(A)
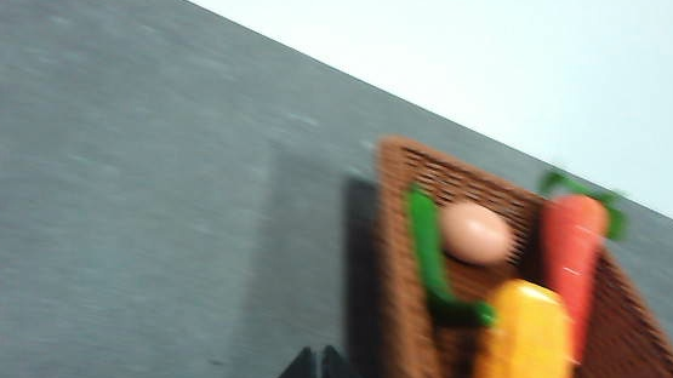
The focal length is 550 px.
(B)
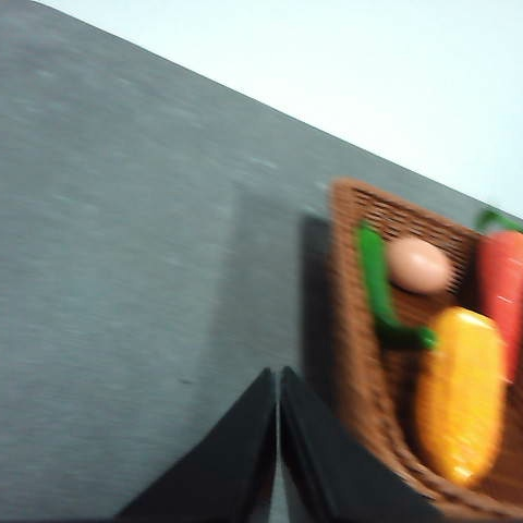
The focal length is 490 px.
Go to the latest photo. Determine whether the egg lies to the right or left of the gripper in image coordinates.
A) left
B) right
B
